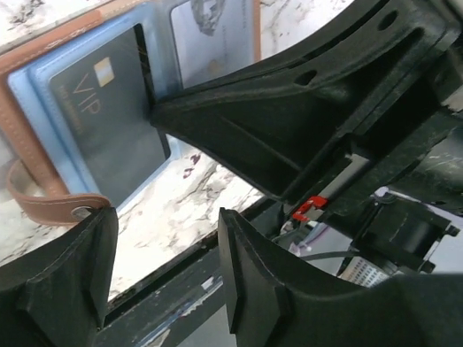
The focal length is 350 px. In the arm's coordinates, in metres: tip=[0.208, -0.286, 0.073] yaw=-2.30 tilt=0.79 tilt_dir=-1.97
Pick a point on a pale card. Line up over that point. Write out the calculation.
Pale card: at (206, 31)
Where the gripper would land: (102, 167)
Offset right in the picture: about 0.076 m
Offset up in the picture: about 0.053 m
Picture right, in the arm's axes = (cos(yaw), sin(yaw)) = (cos(-2.30), sin(-2.30)) = (-0.666, -0.746)
Picture up, in the arm's axes = (-sin(yaw), cos(yaw)) = (0.746, -0.666)
Move = offset right * picture right + offset up * picture up = 0.076 * (-0.666, -0.746) + 0.053 * (0.746, -0.666) = (-0.011, -0.092) m
Target = tip + move = (0.208, -0.286) + (-0.011, -0.092) = (0.197, -0.378) m
Distance to move = sqrt((-0.011)^2 + (-0.092)^2) = 0.093 m
Lined up before the move (within 0.02 m)? 0.093 >= 0.02, so no
